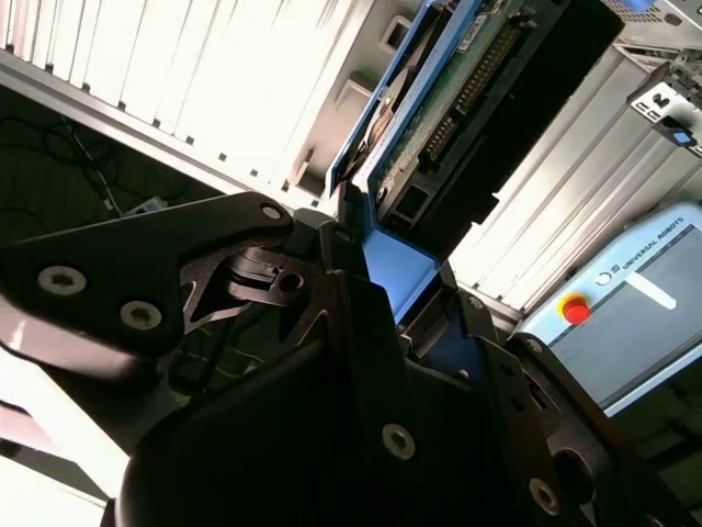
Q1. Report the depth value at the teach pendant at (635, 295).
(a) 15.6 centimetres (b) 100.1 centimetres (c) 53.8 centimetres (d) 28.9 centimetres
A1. (c) 53.8 centimetres

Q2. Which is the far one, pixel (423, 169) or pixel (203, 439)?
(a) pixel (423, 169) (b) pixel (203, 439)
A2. (a) pixel (423, 169)

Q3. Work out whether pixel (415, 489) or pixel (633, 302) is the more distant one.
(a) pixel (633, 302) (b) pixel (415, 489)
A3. (a) pixel (633, 302)

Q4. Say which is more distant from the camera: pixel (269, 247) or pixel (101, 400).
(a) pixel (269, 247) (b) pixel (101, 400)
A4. (a) pixel (269, 247)

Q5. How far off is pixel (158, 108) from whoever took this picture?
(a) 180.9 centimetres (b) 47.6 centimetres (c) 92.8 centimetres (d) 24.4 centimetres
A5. (b) 47.6 centimetres

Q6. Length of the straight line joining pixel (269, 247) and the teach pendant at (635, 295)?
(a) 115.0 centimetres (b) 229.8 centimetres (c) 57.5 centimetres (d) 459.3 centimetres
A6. (c) 57.5 centimetres

